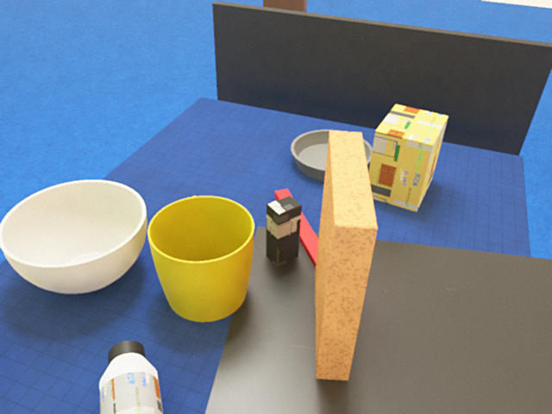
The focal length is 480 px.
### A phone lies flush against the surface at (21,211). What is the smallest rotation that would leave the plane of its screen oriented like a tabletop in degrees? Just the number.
87

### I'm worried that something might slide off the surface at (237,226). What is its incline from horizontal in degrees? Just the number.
87

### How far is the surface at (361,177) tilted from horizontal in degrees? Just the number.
0

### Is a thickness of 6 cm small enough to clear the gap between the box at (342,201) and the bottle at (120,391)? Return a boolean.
True

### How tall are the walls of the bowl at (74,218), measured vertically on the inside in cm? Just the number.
7

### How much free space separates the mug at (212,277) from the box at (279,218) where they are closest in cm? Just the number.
3

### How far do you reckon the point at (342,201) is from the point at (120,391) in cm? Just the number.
22

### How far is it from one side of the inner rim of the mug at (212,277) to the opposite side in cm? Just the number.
10

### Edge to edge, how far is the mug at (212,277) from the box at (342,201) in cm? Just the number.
6

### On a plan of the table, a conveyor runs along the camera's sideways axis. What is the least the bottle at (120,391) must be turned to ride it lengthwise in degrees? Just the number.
72

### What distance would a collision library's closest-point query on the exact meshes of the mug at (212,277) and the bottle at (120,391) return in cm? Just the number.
5

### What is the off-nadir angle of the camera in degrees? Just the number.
53

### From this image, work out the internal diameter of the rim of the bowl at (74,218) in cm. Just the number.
13

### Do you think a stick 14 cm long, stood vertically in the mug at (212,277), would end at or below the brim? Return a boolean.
False

